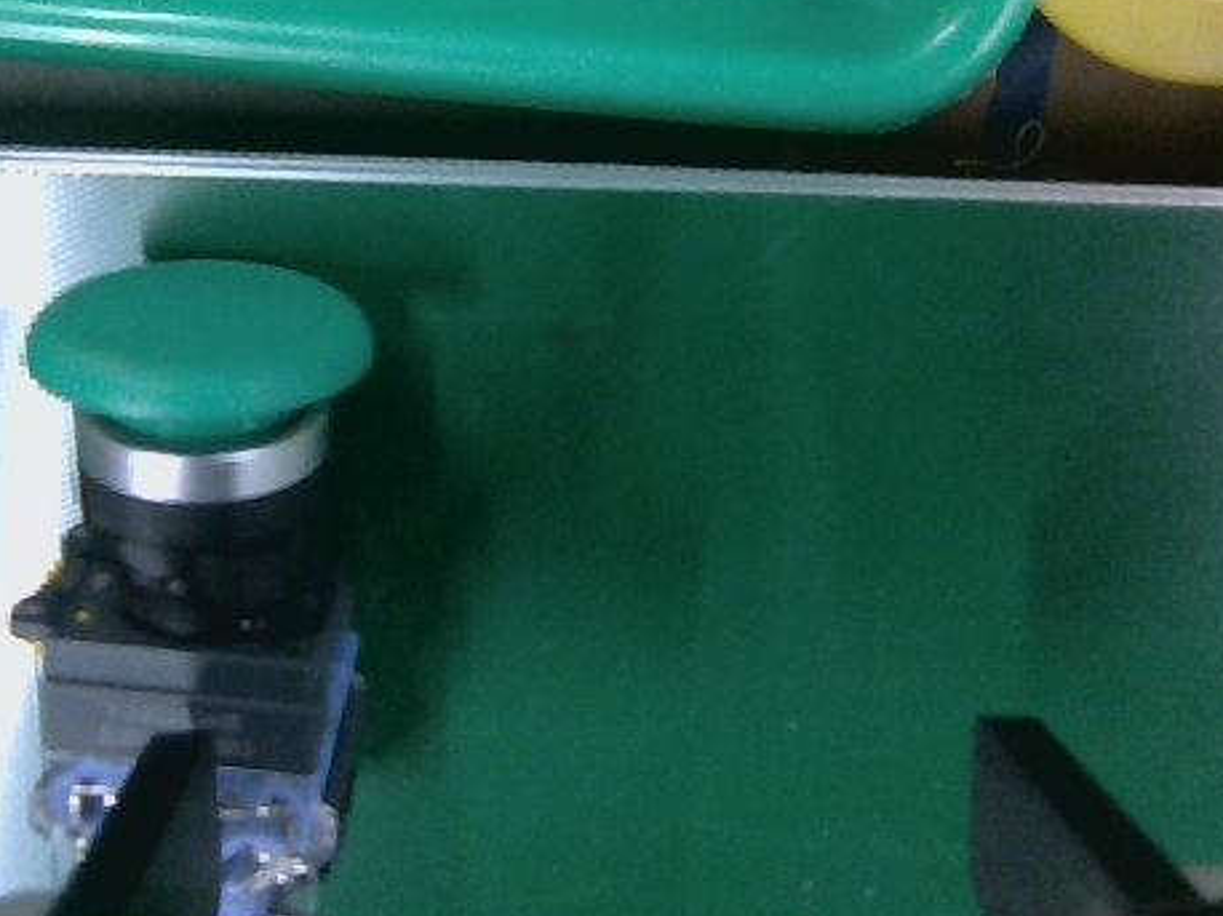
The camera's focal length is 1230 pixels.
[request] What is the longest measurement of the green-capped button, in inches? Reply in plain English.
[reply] It's 1.5 in long.
